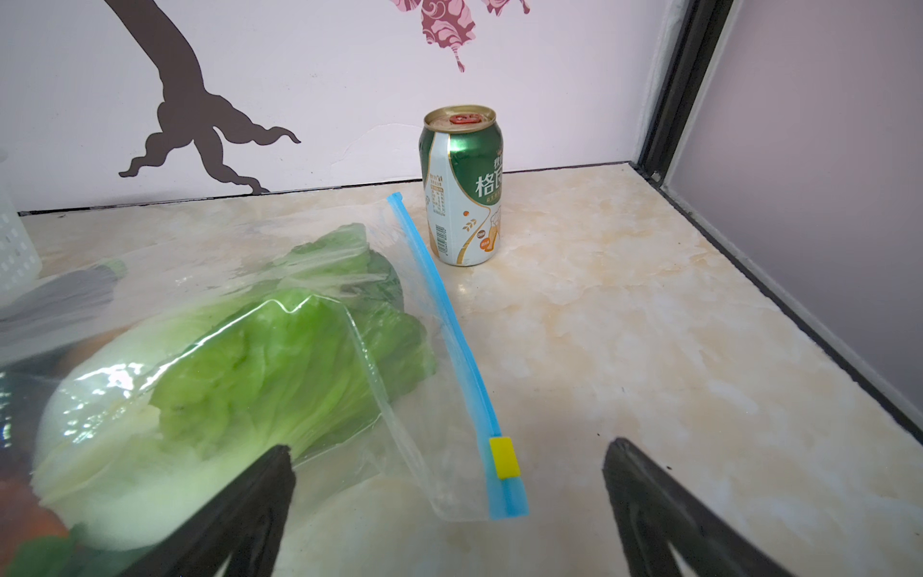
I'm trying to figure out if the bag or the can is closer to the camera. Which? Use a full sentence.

Of the bag and the can, the lower depth value goes to the bag.

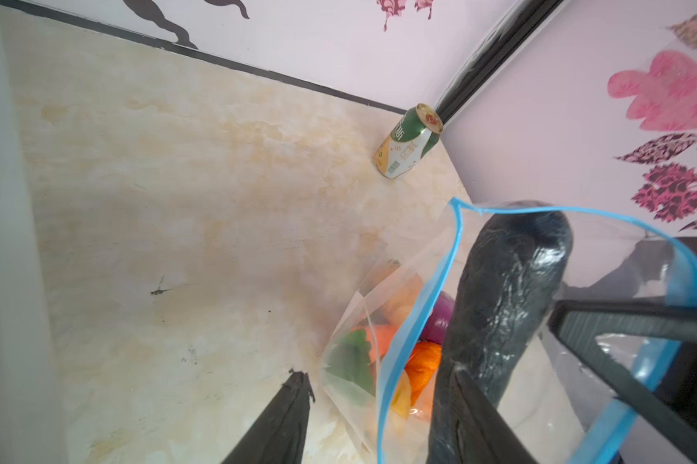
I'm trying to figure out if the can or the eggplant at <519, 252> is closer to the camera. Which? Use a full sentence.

Of the can and the eggplant at <519, 252>, the lower depth value goes to the eggplant.

